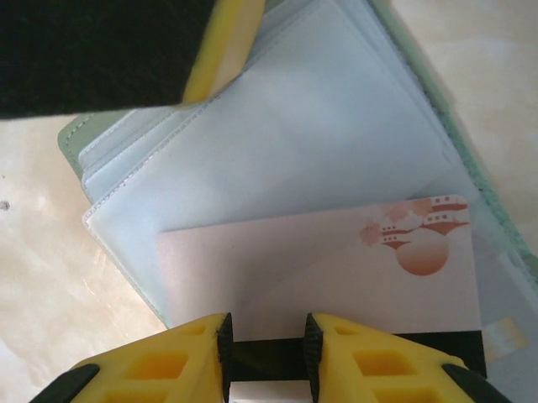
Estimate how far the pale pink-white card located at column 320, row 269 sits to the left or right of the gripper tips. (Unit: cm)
right: 1.4cm
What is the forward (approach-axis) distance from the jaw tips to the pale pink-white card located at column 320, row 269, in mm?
8mm
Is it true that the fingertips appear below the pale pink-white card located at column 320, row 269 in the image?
yes
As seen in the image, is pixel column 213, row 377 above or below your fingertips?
below
